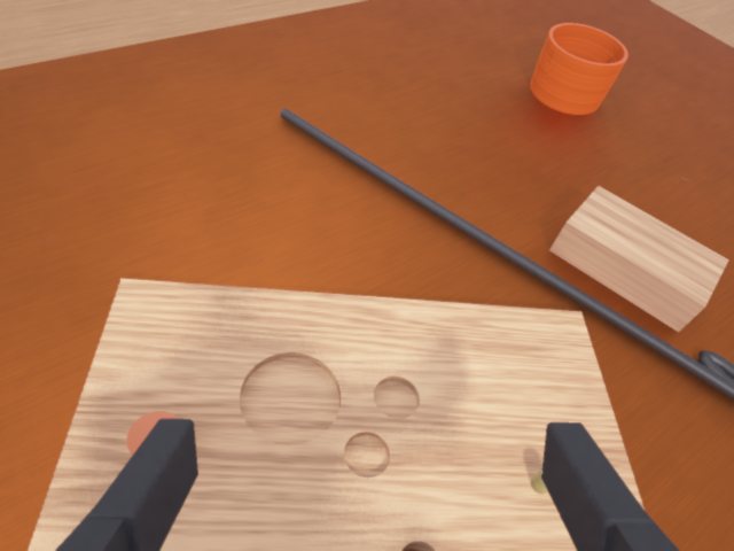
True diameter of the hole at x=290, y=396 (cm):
4.0
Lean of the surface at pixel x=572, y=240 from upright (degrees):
0
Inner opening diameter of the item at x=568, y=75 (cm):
5.2
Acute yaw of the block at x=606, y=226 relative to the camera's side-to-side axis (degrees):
40
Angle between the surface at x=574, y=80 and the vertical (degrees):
2
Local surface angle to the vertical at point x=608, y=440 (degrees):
90
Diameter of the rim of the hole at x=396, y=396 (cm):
1.9
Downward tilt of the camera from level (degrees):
50
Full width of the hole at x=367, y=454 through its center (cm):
1.8
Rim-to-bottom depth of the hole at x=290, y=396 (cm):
0.5
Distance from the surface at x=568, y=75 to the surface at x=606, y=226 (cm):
14.3
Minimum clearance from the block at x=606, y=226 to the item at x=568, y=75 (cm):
10.6
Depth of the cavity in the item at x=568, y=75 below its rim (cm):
3.8
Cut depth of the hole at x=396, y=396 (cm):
0.5
